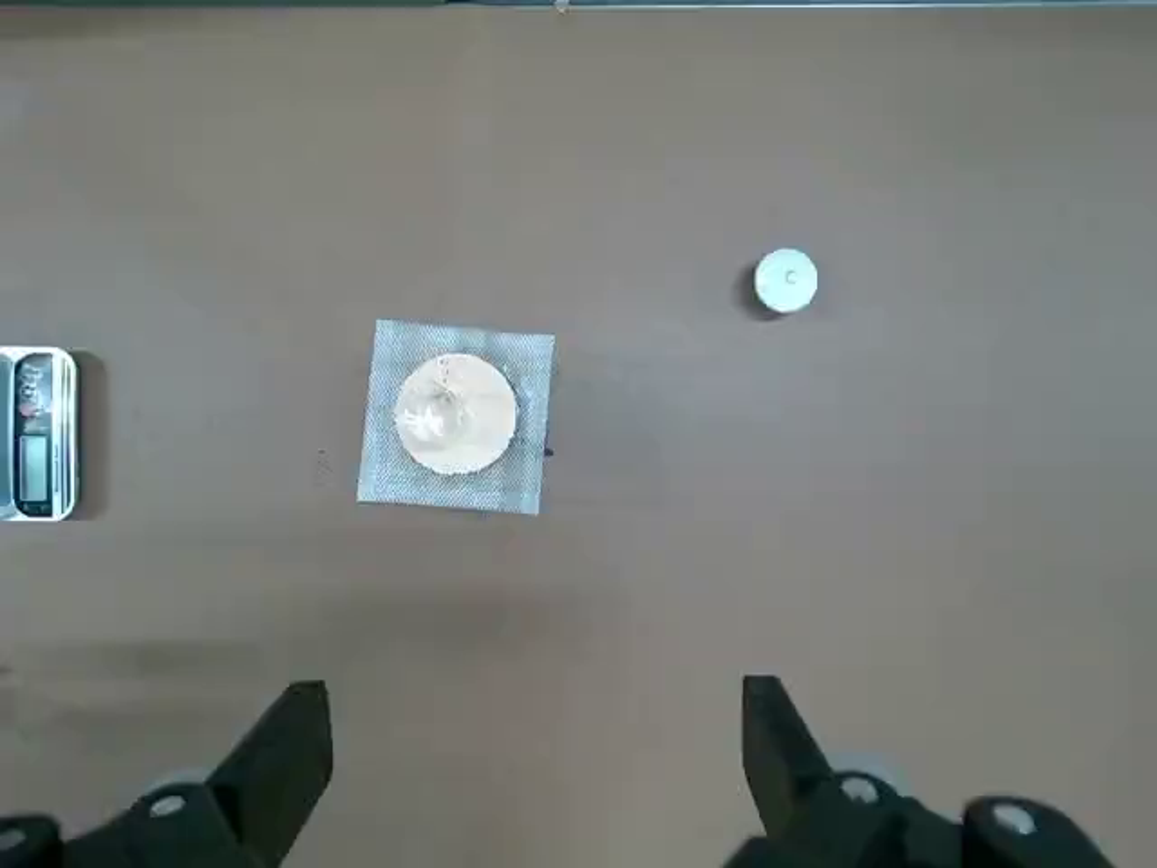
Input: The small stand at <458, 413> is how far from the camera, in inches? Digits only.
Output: 18.9
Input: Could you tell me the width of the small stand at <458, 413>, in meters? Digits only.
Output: 0.083
